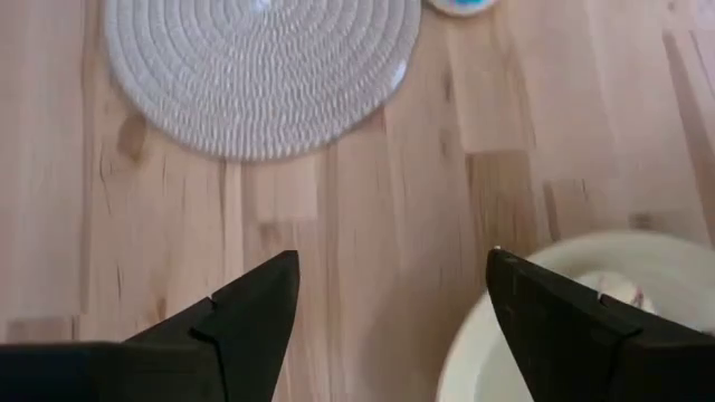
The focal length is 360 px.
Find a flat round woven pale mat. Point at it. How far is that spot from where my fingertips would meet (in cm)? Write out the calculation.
Where the fingertips would meet: at (399, 264), depth ≈ 10.9 cm
Flat round woven pale mat: at (259, 68), depth ≈ 21.7 cm
Forward = object depth - fingertip depth = 21.7 - 10.9 = 10.8 cm
Right of the fingertips ≈ -7.3 cm
Down from the fingertips ≈ -9.9 cm
Total distance = √(forward² + right² + down²) = √(10.8² + (-7.3)² + (-9.9)²) = 16.4 cm
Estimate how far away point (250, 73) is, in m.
0.216
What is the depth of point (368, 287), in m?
0.207
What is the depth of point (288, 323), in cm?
9.5
